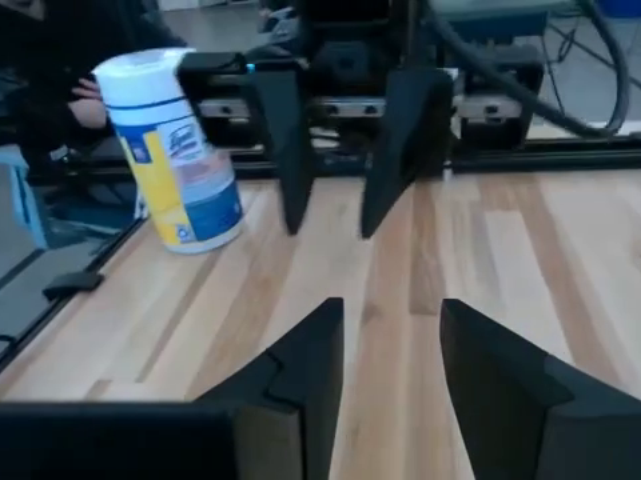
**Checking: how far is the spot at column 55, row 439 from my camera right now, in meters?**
approximately 0.037 m

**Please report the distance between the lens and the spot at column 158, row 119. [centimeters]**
approximately 44.0 cm

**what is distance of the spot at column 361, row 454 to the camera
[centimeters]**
approximately 29.6 cm

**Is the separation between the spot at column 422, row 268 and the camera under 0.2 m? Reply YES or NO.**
NO

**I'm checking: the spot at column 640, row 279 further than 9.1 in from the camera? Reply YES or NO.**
YES

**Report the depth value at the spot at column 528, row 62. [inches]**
approximately 7.3 in

